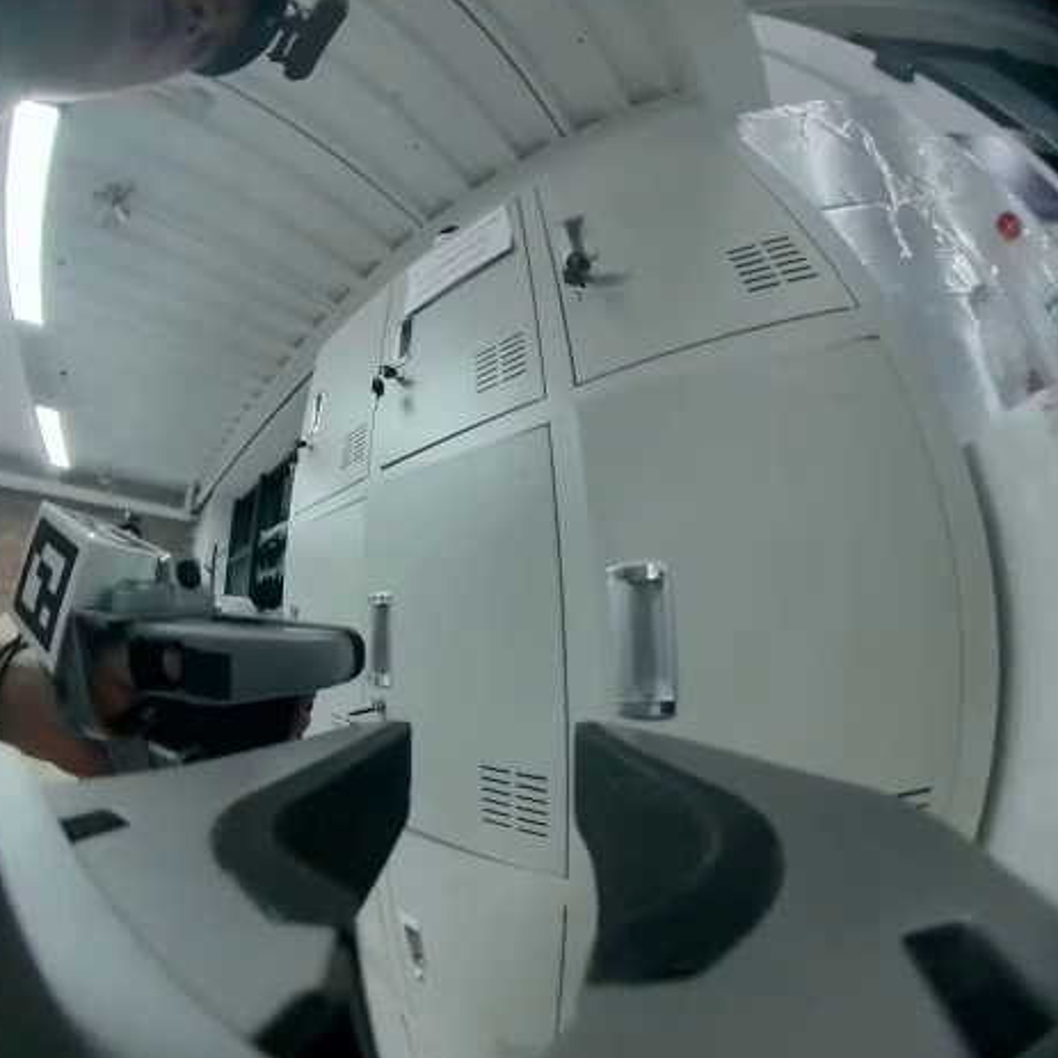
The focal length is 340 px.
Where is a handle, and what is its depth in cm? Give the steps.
Pixel: (640, 640)
Opposite edges: (612, 643), (672, 639)
Span in pixels = √((672 - 612)² + (643 - 639)²) = 60 px
True span ≈ 4.2 cm
Distance from the camera = focal length · true span / span in pixels = 340 · 4.2 / 60 = 23.8 cm
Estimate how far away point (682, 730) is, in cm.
20.2
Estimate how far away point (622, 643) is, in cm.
23.7
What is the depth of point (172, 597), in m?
0.15
